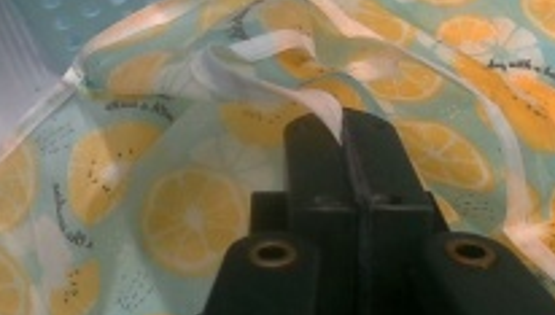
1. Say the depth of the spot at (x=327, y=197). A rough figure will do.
Roughly 9 centimetres.
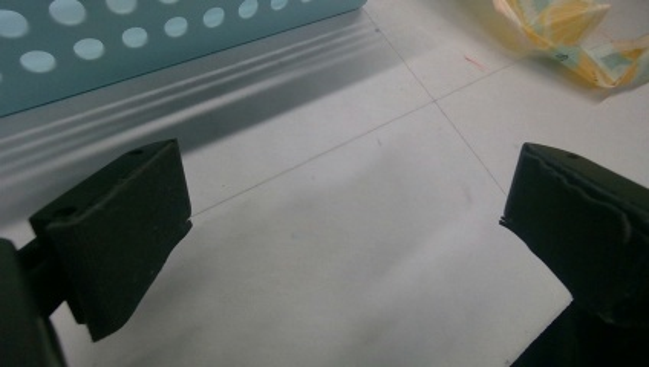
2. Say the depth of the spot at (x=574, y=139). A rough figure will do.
Roughly 18 centimetres.
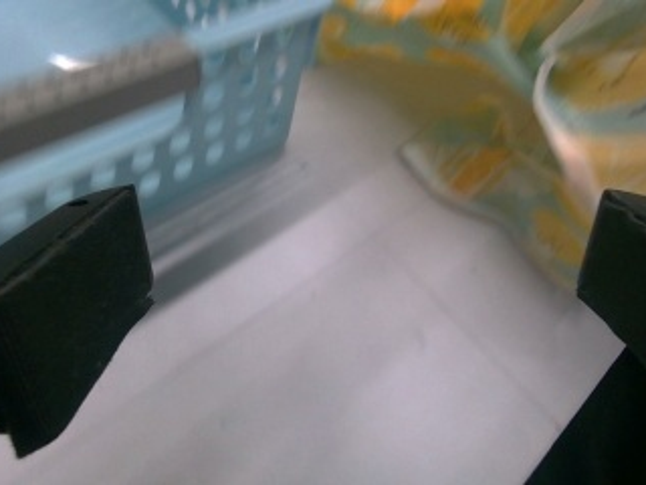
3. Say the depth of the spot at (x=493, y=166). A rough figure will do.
Roughly 24 centimetres.
